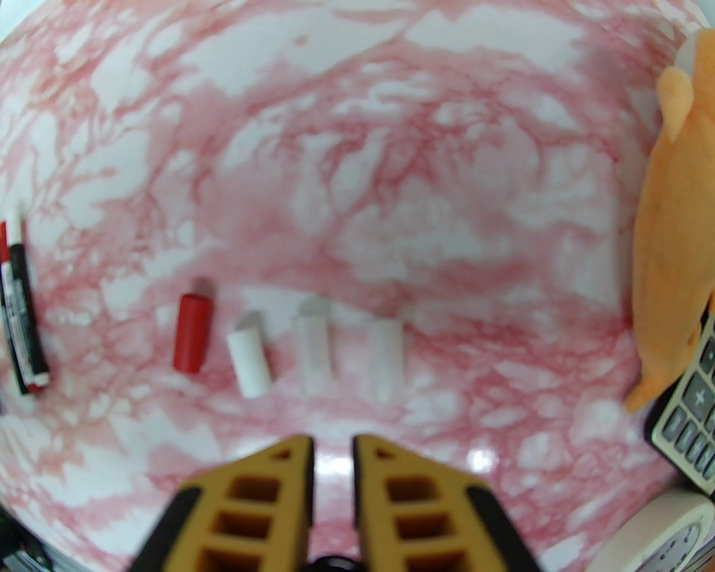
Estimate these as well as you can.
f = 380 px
**Question:** To hold on to the red cap located at x=194, y=308 with a single half-width crop, which side should I cut away, right or left?
**Answer:** Right

**Question:** As a diptych made by cutting this image in two, which panel shows the red cap located at x=194, y=308, left or right?
**Answer:** Left

**Question:** Nudging the white cap located at x=247, y=352 sideways with fingers on its left side in the camera's view: toward the gripper or away from the gripper?
**Answer:** Toward the gripper

**Question:** Would the white cap located at x=247, y=352 get closer to the centre if the camera's view shifted right?
**Answer:** No

